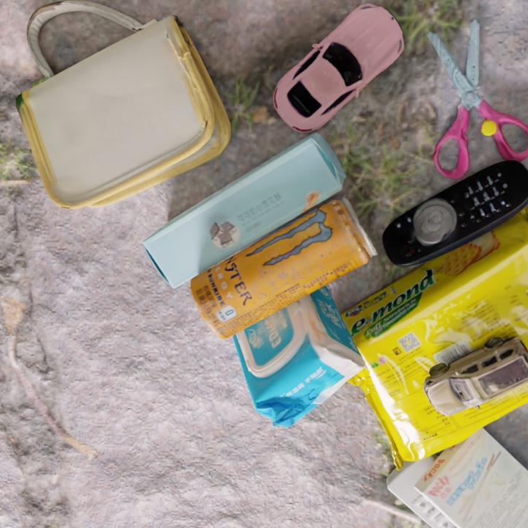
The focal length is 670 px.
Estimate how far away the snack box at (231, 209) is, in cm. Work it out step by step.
Endpoints: (155, 264), (336, 156)
True span ≈ 18.2 cm
Span in the image = √((336 − 155)² + (264 − 156)²) = 211 px
Depth = focal length × true span / span in the image = 670 × 18.2 / 211 = 57.8 cm
